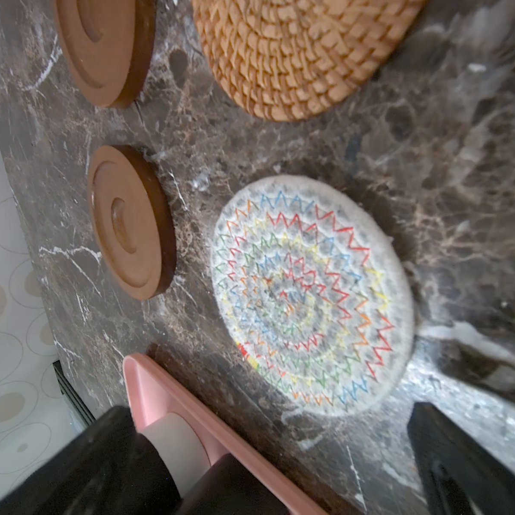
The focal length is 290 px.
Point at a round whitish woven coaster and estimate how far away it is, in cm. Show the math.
Location: (311, 286)
Edge pixels: (259, 181), (367, 407)
Size in pixels = sqrt((367 - 259)^2 + (407 - 181)^2) = 250 px
True size: about 10.1 cm
Distance from the camera = focal length * true size / size in pixels = 290 * 10.1 / 250 = 11.7 cm
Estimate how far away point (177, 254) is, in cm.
19.7
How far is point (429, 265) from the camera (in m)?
0.098
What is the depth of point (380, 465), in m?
0.133
